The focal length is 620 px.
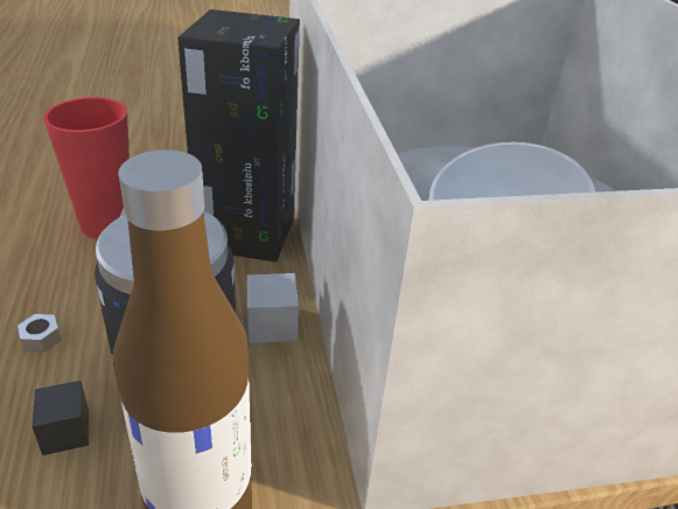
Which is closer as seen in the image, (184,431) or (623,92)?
(184,431)

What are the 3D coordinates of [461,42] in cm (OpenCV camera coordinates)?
(12.4, -21.5, 61.7)

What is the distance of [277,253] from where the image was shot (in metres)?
0.55

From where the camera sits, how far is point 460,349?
11.55 inches

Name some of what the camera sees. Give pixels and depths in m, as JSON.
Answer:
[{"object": "block", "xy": [61, 417], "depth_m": 0.376}, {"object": "nut", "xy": [41, 339], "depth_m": 0.444}, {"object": "cup", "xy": [91, 157], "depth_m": 0.499}, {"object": "bottle", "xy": [182, 367], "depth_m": 0.256}]

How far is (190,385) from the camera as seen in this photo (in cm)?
25.9

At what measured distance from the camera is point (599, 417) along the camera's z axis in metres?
0.35

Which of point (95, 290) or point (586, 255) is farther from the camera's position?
point (95, 290)

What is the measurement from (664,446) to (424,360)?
0.19m

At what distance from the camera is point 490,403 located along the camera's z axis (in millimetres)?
324

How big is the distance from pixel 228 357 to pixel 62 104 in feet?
1.18

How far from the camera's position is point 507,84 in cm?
65.7

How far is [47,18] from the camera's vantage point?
40.38 inches

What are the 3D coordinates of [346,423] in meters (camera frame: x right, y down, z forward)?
(0.004, 0.110, 0.410)

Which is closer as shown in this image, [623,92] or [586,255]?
[586,255]

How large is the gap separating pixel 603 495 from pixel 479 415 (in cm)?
13.2

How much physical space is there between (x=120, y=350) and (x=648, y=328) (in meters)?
0.25

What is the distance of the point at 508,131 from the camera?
69.4 cm
